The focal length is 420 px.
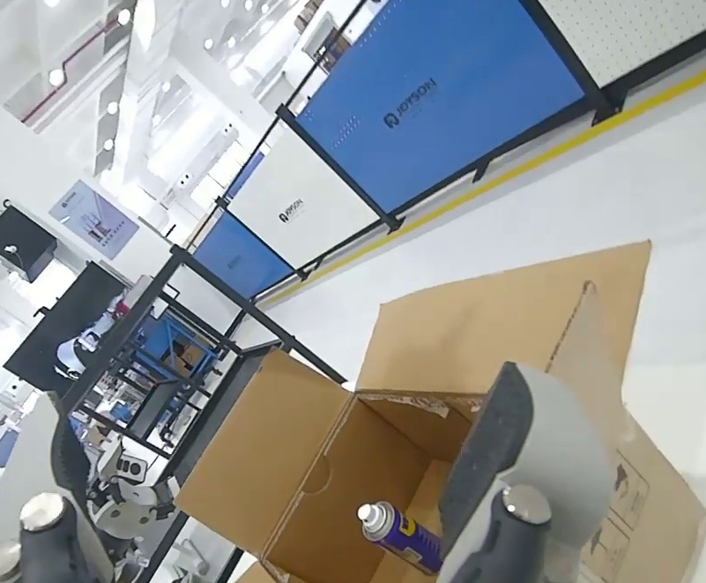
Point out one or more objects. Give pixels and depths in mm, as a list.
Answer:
- box (308,482): 468 mm
- spray can (398,541): 410 mm

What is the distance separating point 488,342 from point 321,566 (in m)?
0.320

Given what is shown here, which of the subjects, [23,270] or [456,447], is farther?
[23,270]

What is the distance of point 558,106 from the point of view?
231.9 cm

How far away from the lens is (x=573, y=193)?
6.527 ft

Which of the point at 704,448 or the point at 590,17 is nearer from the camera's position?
the point at 704,448

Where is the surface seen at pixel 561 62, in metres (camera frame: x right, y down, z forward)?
(0.951, -1.043, 2.161)

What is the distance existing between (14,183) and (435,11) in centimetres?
315.6

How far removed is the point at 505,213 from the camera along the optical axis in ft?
7.452

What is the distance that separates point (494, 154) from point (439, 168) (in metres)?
0.340

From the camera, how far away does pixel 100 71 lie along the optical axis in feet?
15.595

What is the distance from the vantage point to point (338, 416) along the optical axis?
0.505 m

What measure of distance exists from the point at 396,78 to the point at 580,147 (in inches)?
41.02

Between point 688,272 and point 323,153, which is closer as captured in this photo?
point 688,272

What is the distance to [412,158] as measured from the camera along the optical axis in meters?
2.904

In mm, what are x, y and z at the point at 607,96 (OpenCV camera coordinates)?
(1183, -898, 2194)

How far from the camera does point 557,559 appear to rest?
7.5 cm

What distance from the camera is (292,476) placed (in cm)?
47.0
